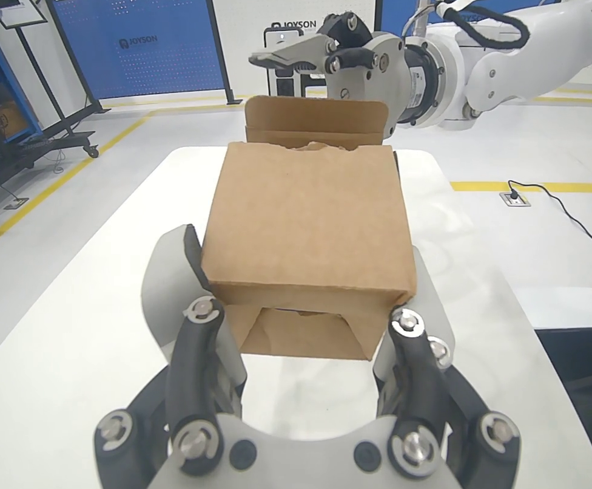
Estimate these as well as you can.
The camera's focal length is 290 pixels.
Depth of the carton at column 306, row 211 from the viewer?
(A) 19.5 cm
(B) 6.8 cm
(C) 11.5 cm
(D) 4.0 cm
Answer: C
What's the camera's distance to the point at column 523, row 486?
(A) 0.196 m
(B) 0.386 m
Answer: A
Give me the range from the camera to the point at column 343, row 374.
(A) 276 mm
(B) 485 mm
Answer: A
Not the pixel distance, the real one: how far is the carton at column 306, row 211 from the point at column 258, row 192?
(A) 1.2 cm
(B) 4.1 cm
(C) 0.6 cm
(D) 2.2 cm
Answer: D
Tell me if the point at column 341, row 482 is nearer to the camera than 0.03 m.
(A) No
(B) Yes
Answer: A
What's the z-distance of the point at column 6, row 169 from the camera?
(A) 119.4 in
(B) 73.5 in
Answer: B
